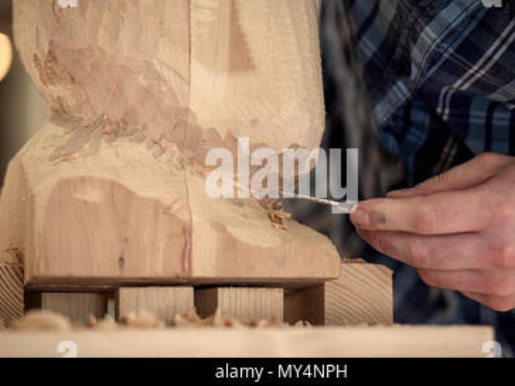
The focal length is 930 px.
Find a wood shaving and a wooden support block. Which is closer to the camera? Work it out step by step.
Wood shaving: at (43, 321), depth ≈ 48.8 cm
Wooden support block: at (345, 297), depth ≈ 62.2 cm
Compare the depths: 48.8 < 62.2
Closer to the camera: wood shaving
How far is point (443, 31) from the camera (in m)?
0.777
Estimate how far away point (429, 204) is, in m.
0.639
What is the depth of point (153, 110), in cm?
61.7
